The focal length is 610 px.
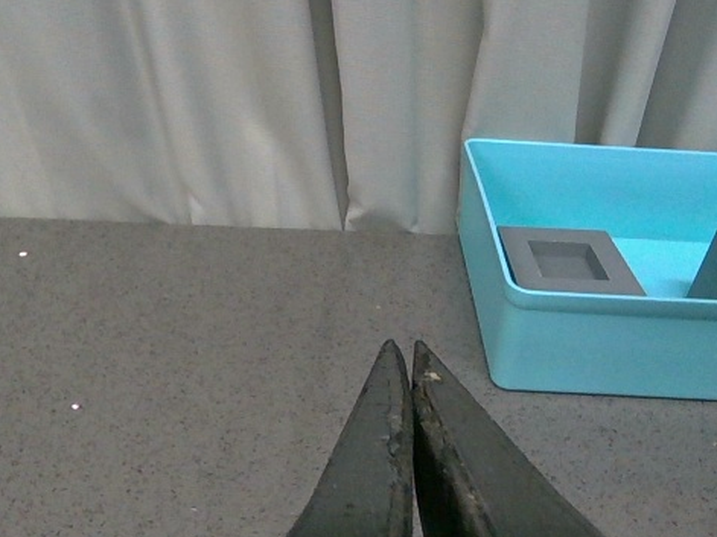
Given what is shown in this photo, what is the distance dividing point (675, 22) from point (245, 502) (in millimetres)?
543

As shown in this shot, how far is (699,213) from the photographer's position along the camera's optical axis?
63.1 cm

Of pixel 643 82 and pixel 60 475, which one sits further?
pixel 643 82

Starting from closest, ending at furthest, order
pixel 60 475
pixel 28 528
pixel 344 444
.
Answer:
pixel 344 444 → pixel 28 528 → pixel 60 475

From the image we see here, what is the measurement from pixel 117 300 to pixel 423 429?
0.496m

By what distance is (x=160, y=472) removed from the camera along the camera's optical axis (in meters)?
0.390

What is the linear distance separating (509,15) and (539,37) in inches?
1.42

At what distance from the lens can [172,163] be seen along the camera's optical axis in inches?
23.79

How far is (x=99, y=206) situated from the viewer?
2.065ft

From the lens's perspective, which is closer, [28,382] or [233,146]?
[28,382]

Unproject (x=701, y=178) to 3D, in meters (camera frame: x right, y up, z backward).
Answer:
(0.340, 0.090, -0.610)

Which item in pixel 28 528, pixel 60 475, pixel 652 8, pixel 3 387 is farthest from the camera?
pixel 652 8

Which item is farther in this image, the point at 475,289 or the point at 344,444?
the point at 475,289

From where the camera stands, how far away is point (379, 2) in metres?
0.506

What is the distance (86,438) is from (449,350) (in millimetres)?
278

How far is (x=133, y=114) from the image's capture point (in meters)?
0.583

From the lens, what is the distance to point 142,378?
0.455 meters

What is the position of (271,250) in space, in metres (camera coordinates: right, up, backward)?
(-0.087, 0.019, -0.605)

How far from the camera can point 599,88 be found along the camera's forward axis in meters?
0.583

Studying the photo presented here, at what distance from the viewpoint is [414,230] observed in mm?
646

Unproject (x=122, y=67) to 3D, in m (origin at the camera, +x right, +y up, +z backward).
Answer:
(-0.222, 0.189, -0.557)

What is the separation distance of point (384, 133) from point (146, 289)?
0.262 meters
